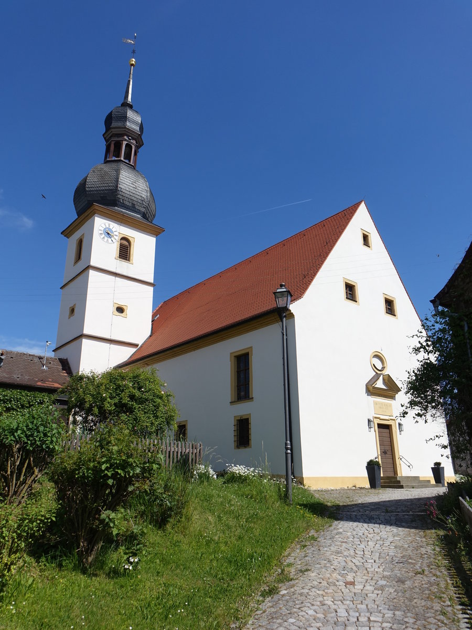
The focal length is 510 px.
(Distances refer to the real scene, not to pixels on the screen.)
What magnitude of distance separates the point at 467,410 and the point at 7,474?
7760 millimetres

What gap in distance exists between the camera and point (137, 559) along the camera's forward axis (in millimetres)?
6477

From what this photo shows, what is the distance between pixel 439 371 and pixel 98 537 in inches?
267

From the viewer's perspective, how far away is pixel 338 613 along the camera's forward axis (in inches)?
203

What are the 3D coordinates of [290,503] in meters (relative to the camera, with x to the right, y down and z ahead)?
(1.11, 3.87, 10.41)

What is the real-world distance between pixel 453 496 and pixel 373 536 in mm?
2567

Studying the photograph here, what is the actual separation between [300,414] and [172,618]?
34.4 ft

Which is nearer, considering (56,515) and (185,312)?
(56,515)

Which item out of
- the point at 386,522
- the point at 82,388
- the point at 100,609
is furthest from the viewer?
the point at 82,388

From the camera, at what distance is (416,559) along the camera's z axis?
6789mm

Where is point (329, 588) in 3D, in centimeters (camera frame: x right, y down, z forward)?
(109, 318, 591)

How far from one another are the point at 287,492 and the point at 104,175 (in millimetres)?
22191

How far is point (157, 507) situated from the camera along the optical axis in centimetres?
808

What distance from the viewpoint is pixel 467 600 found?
5371mm

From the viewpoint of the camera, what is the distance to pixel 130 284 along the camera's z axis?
2738cm

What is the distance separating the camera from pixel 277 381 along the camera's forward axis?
16.3m

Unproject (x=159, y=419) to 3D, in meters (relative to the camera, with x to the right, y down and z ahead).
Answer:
(-2.33, 3.18, 15.39)

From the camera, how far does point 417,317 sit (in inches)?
851

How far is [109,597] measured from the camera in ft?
18.3

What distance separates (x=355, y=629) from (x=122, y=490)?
3.17m

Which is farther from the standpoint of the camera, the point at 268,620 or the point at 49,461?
the point at 49,461

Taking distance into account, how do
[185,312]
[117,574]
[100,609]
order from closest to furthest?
[100,609]
[117,574]
[185,312]

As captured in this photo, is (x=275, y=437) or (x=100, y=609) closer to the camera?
(x=100, y=609)
